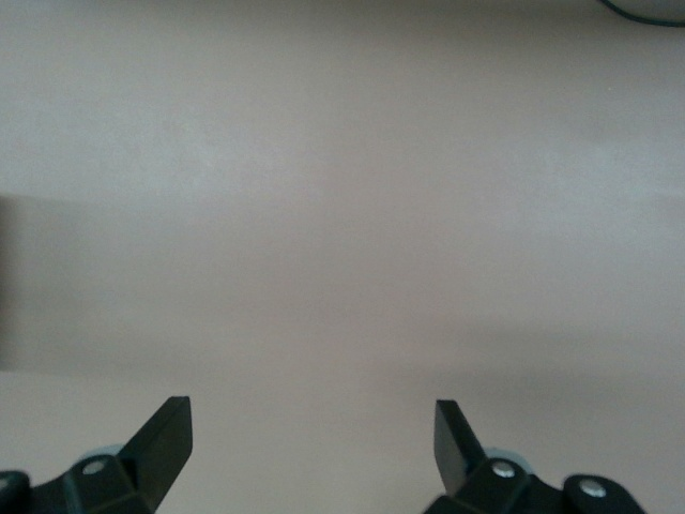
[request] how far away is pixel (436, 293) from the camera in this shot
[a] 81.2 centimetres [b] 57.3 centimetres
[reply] [b]
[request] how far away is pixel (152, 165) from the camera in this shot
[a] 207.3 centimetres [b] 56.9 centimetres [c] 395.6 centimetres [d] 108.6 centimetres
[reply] [b]
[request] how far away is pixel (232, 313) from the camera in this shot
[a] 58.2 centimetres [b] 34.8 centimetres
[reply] [a]
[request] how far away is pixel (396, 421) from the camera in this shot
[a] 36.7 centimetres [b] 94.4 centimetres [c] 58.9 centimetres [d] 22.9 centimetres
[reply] [c]
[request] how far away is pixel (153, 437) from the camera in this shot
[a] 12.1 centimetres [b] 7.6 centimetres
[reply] [a]
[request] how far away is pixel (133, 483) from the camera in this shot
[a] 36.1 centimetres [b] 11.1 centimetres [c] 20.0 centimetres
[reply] [b]
